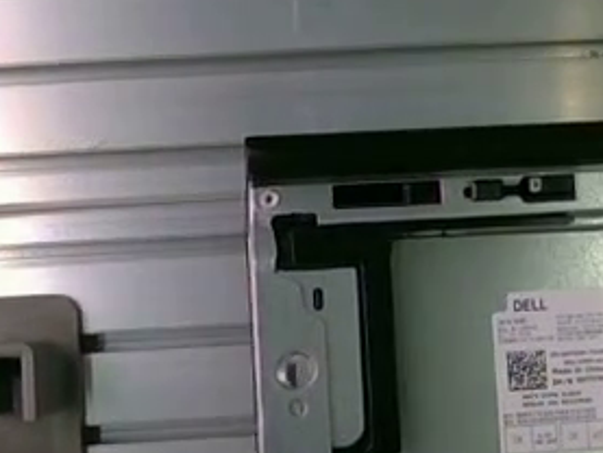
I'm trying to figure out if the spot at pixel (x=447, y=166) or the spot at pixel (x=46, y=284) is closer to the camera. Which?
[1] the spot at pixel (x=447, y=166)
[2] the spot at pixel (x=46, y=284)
[1] the spot at pixel (x=447, y=166)
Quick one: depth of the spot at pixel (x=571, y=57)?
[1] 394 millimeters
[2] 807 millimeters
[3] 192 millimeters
[1] 394 millimeters
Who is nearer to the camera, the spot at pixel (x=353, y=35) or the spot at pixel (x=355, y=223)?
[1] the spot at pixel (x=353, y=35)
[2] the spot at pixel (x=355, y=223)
[2] the spot at pixel (x=355, y=223)
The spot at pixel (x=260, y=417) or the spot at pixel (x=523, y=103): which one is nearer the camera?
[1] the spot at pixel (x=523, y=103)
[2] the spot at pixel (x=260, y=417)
[2] the spot at pixel (x=260, y=417)
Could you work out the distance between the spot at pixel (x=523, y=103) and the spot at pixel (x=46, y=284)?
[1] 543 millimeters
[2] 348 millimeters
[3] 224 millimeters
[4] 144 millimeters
[3] 224 millimeters
